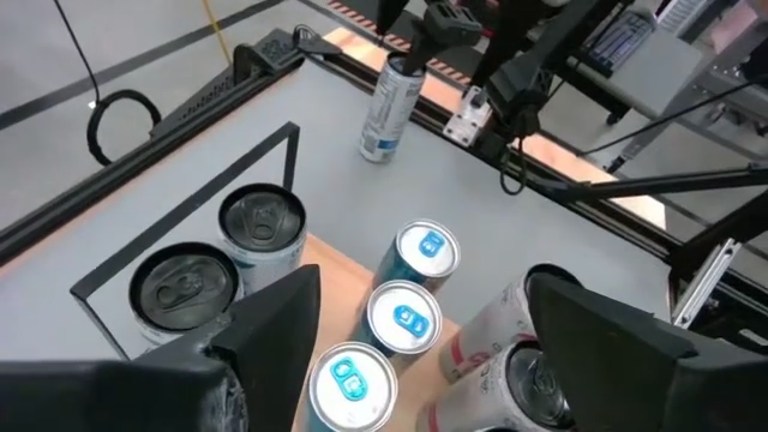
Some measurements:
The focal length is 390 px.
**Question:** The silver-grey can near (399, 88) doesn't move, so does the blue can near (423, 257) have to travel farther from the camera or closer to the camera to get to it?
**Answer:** farther

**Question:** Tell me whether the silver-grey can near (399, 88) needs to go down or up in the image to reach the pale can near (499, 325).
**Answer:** down

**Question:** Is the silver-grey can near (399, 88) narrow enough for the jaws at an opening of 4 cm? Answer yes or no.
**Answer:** no

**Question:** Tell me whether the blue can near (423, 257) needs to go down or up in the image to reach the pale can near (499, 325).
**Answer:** down

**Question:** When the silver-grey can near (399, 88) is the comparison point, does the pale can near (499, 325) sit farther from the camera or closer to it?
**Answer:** closer

